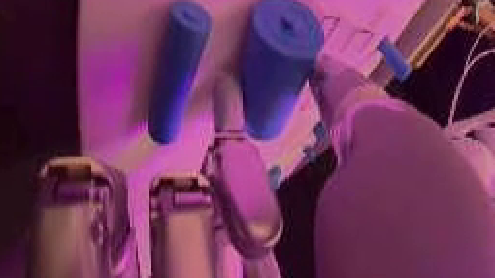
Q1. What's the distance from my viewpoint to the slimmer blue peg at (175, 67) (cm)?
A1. 8.2 cm

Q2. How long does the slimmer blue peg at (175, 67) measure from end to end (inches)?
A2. 1.9 in

